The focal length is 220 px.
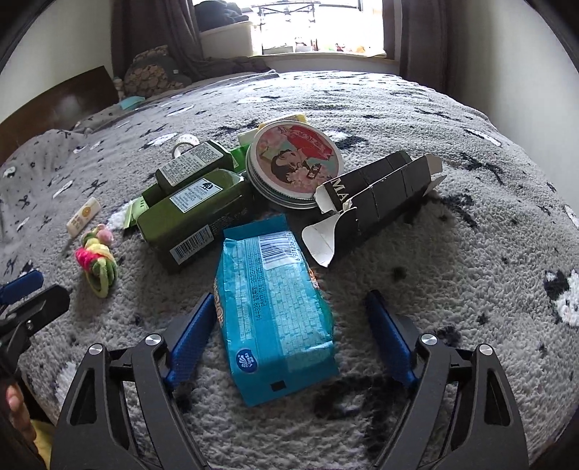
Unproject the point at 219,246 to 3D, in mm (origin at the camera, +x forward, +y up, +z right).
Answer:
(141, -6, -46)

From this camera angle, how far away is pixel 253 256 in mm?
110

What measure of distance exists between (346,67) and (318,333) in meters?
1.650

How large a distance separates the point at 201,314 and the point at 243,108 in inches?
16.55

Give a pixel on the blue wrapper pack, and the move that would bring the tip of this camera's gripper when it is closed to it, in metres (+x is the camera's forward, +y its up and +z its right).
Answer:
(275, 311), offset (-0.043, 0.007, -0.006)

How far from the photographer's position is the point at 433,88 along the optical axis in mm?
1014

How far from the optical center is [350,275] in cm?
11.4

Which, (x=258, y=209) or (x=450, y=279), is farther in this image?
(x=258, y=209)

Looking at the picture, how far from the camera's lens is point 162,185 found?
0.505ft

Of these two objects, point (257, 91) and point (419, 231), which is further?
point (257, 91)

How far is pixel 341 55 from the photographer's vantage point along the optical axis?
1.102 m

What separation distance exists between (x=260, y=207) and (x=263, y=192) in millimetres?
17

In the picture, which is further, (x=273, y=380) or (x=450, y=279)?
(x=450, y=279)

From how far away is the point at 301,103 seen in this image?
0.366 meters

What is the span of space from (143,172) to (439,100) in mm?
685

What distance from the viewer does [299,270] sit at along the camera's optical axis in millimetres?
100

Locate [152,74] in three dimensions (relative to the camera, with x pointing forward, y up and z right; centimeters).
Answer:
(102.6, 115.1, -95.6)

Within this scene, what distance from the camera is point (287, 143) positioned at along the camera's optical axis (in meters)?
0.143
